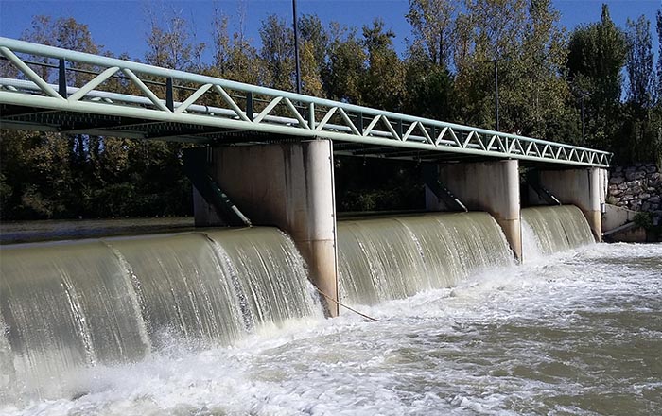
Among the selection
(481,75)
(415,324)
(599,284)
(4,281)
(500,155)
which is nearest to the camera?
(4,281)

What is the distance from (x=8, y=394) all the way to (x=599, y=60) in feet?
173

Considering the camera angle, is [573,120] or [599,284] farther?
[573,120]

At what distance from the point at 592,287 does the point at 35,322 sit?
49.4 feet

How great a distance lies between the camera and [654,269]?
22.8m

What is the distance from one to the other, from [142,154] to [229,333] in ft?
126

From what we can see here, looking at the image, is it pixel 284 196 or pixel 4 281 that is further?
pixel 284 196

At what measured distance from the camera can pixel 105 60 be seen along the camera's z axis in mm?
10297

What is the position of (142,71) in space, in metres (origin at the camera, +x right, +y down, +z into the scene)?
(-3.12, -2.26, 10.97)

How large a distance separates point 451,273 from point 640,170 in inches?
978

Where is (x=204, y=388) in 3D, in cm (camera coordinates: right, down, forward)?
(-173, 247, 910)

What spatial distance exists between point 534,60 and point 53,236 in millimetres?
35991

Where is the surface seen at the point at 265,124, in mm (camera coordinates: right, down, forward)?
(-1345, -1713, 13578)

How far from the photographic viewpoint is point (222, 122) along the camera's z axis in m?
12.6

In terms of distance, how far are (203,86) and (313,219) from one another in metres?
3.92

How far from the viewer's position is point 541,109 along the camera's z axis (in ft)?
148

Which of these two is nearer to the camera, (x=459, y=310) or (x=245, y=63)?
(x=459, y=310)

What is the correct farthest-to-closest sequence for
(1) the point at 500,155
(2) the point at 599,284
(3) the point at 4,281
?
(1) the point at 500,155 > (2) the point at 599,284 > (3) the point at 4,281

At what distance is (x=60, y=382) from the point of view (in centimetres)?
866

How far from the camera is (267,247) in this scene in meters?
13.5

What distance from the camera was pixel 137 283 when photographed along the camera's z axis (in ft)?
33.9

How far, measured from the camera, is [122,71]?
36.0 feet

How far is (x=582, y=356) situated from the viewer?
11.0 m
